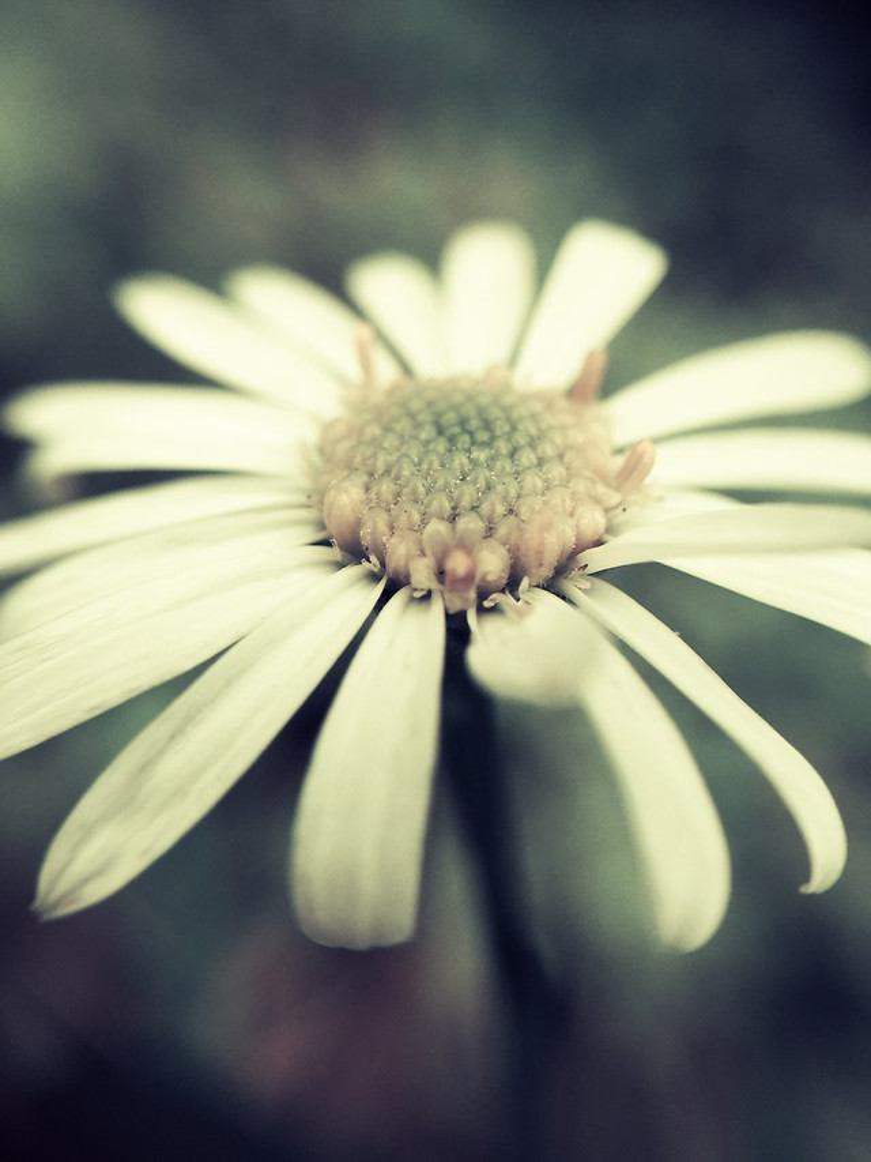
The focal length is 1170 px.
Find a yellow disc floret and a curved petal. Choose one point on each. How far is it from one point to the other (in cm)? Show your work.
Yellow disc floret: at (467, 482), depth ≈ 4.3 cm
Curved petal: at (630, 745), depth ≈ 3.4 cm
Difference in the image plane ≈ 1.0 cm
Depth difference = 4.3 - 3.4 = 0.9 cm
Straight-line distance = √(difference in the image plane² + depth difference²) = √(1.0² + 0.9²) = 1.3 cm
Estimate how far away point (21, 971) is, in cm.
5.9
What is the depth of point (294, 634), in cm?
3.9
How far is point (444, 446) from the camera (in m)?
0.04
